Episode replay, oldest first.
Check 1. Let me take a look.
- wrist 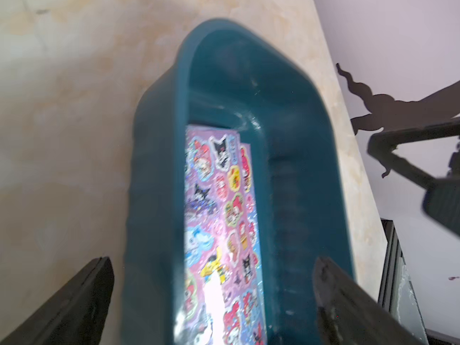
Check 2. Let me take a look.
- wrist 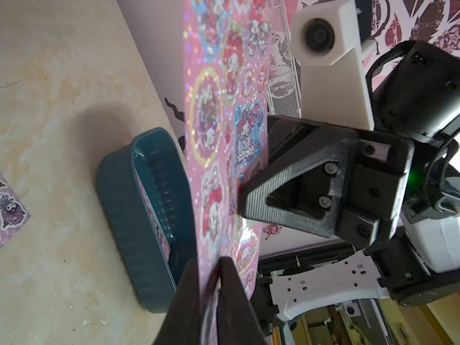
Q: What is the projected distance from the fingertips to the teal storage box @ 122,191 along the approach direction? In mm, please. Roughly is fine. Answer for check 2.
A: 168
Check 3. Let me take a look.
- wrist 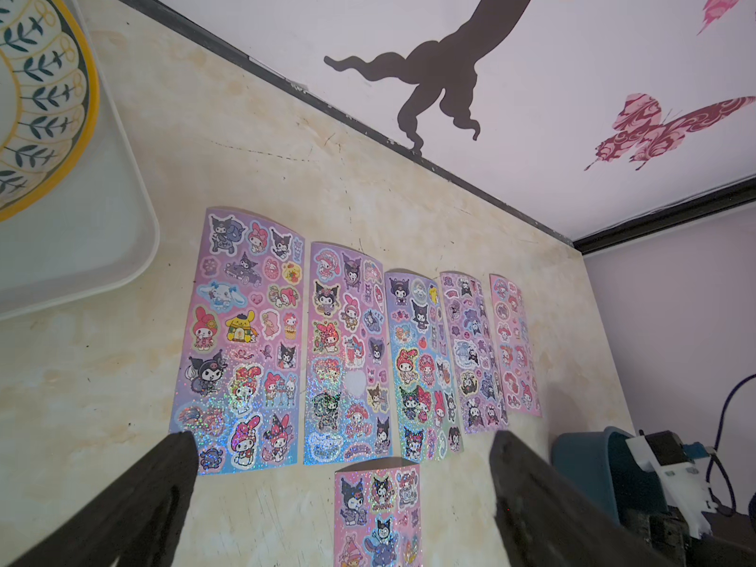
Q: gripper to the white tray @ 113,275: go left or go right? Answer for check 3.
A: left
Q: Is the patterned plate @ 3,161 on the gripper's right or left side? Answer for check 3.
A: left
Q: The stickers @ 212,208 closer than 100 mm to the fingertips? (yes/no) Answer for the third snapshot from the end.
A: Yes
